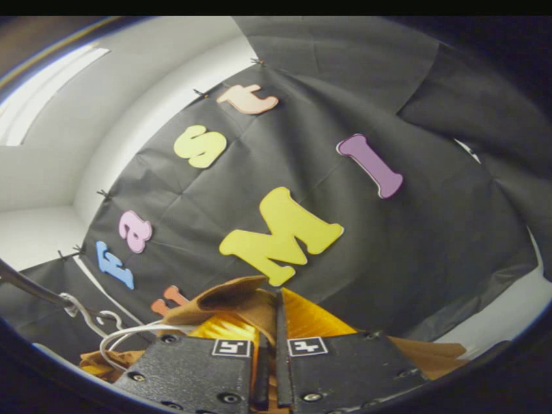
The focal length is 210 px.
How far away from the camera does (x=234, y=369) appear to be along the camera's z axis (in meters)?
0.052

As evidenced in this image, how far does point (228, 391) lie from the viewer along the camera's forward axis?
40mm

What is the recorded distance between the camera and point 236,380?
0.150 feet

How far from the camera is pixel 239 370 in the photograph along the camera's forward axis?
52 millimetres
